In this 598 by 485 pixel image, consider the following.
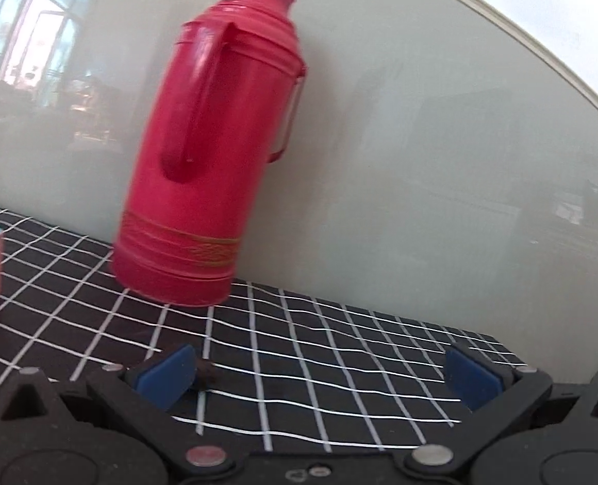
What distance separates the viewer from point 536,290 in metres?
0.634

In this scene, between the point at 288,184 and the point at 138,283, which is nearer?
the point at 138,283

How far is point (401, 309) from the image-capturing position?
0.580 m

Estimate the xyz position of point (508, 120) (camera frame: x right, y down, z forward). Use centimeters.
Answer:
(33.9, -20.4, 54.0)

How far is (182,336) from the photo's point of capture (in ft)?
1.027

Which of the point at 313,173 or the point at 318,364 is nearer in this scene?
the point at 318,364

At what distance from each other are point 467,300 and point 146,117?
0.570 metres

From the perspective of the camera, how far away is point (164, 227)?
35.2 cm

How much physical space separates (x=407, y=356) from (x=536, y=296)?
39.2 centimetres

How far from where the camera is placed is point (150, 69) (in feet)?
1.430

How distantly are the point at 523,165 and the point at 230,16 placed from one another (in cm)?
51.9

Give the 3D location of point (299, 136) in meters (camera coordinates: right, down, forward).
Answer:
(-0.001, -0.139, 0.492)

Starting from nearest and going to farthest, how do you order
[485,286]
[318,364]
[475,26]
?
[318,364]
[475,26]
[485,286]

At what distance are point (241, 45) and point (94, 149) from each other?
0.261 m

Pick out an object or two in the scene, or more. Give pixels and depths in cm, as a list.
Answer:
- date [208, 371]: 27.1 cm

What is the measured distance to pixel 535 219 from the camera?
594mm

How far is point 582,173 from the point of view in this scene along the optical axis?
23.42 inches

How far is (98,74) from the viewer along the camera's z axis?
423mm
